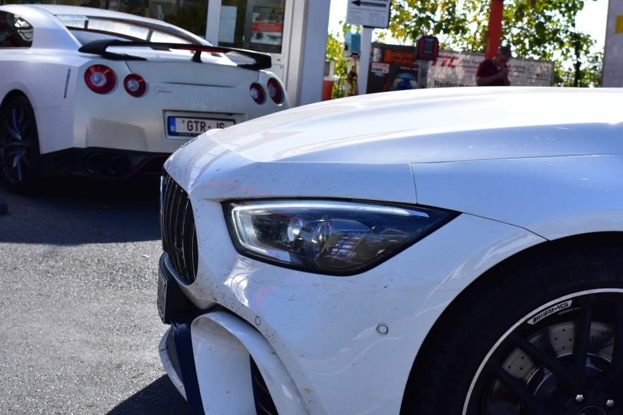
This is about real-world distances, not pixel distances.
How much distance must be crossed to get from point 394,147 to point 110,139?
3788 millimetres

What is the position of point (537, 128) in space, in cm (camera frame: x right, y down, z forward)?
(50, -17, 195)

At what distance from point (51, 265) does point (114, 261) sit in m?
0.34

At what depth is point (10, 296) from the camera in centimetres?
366

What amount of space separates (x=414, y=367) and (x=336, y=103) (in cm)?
123

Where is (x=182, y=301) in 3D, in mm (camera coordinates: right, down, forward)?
(-328, 239, 2207)

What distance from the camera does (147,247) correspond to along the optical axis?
4838 mm

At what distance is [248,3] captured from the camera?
12.9m

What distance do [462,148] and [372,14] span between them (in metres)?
9.76

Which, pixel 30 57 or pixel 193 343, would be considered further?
pixel 30 57

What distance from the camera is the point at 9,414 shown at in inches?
98.9

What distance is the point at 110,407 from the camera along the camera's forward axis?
2.63 meters

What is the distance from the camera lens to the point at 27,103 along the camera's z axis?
5786 mm

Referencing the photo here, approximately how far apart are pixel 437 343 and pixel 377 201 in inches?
12.3

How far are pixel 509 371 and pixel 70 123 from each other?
412cm

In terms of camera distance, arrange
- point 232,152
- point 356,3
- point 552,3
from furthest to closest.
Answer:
point 552,3, point 356,3, point 232,152

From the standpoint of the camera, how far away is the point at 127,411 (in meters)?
2.61

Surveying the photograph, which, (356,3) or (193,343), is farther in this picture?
(356,3)

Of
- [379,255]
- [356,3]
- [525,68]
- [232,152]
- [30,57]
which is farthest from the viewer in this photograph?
[525,68]

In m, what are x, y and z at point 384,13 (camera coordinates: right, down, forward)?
(0.95, -2.51, 11.35)

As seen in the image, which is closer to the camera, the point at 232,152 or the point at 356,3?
the point at 232,152

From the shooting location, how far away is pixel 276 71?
42.4 ft

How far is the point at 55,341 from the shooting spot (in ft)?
10.3
